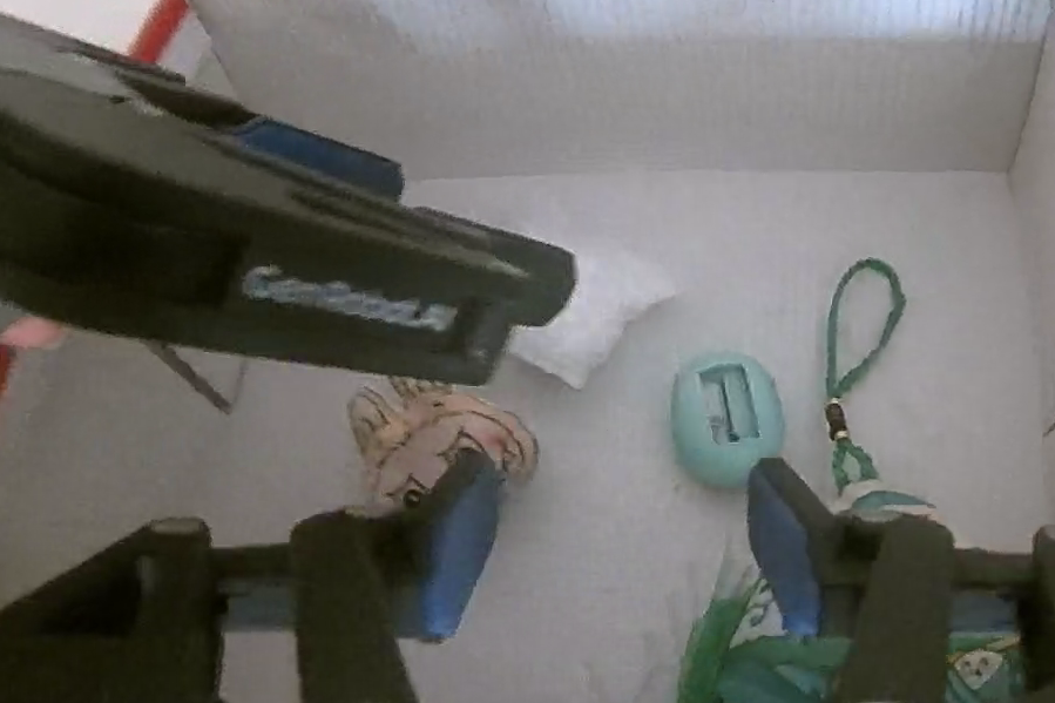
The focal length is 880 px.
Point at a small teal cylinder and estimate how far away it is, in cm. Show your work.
Position in the image: (726, 412)
Endpoints: (727, 352), (727, 488)
Apparent size = 488 - 352 = 136 px
True size ≈ 3.7 cm
Depth = focal length * true size / apparent size = 880 * 3.7 / 136 = 23.9 cm
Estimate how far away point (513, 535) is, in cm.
24.1
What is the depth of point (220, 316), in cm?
9.9
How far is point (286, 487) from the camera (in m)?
0.259
